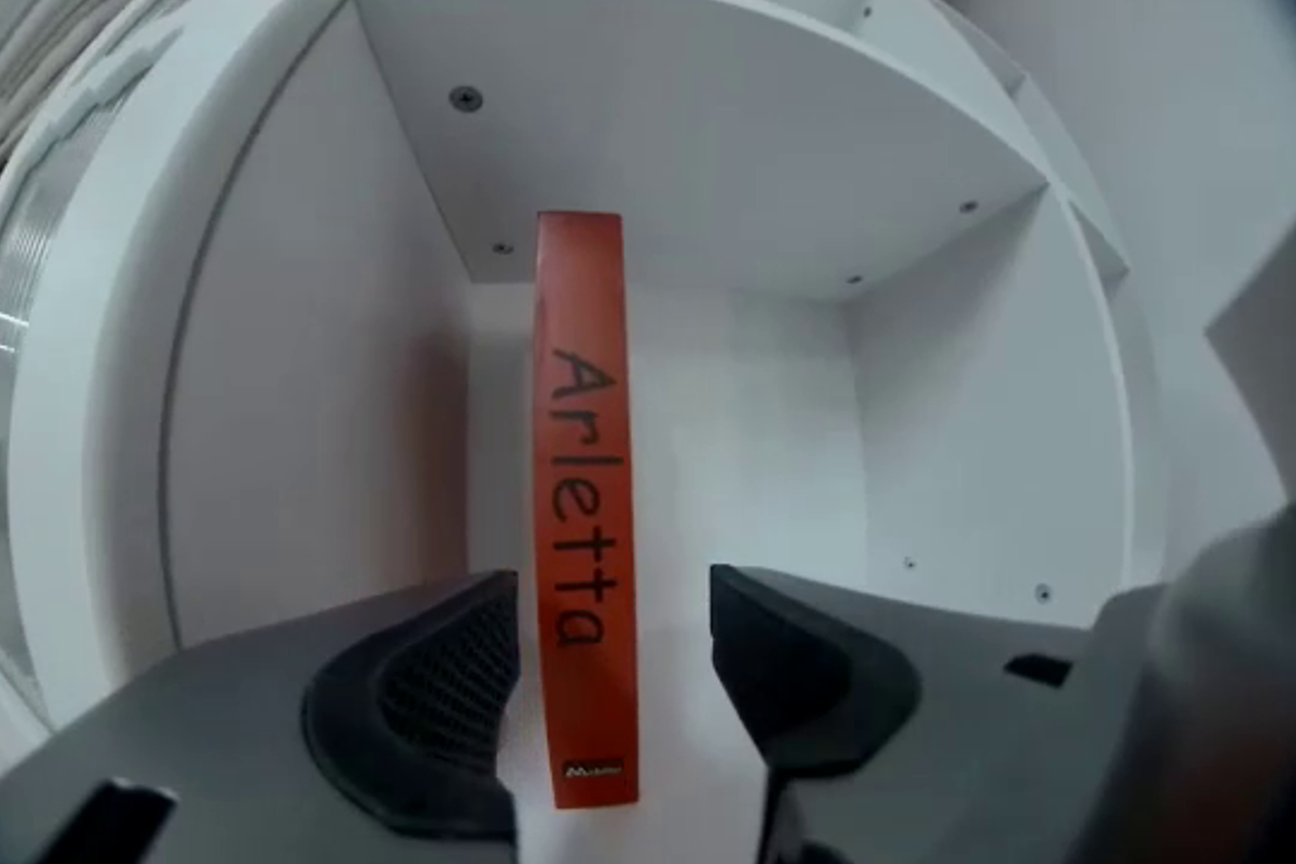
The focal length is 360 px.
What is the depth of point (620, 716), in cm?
10.7
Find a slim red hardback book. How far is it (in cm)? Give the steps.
Position in the image: (584, 505)
Edge pixels: (536, 512), (632, 509)
Size in the image = sqrt((632 - 536)^2 + (512 - 509)^2) = 96 px
True size: about 3.1 cm
Depth = focal length * true size / size in the image = 360 * 3.1 / 96 = 11.6 cm
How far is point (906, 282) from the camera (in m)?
0.270
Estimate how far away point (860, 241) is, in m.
0.237
